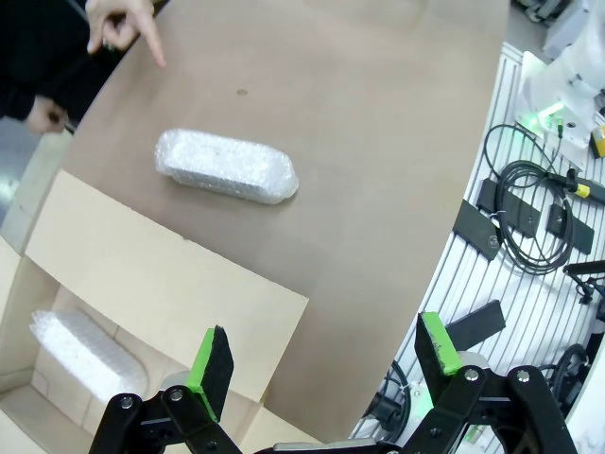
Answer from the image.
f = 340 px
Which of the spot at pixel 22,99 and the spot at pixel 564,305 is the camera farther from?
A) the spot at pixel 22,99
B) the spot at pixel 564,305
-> B) the spot at pixel 564,305
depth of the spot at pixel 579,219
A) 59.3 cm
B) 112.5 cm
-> A) 59.3 cm
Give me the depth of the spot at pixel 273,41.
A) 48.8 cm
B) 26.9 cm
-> A) 48.8 cm
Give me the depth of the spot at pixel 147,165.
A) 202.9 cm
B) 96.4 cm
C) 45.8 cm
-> C) 45.8 cm
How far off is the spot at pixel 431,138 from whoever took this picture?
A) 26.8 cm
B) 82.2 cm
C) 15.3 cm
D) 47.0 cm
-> D) 47.0 cm
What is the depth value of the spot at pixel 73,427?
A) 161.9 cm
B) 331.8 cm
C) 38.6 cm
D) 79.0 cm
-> C) 38.6 cm
